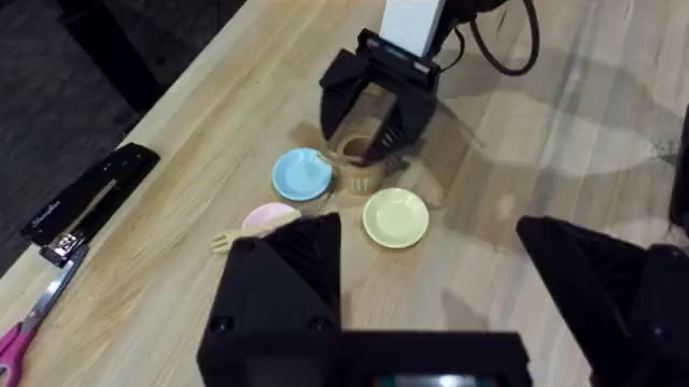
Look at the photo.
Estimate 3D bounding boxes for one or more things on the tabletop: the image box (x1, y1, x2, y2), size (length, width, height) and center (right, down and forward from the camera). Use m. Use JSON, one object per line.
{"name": "black stapler", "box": [20, 143, 159, 268], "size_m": [0.177, 0.042, 0.060], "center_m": [-0.318, 0.004, 0.493]}

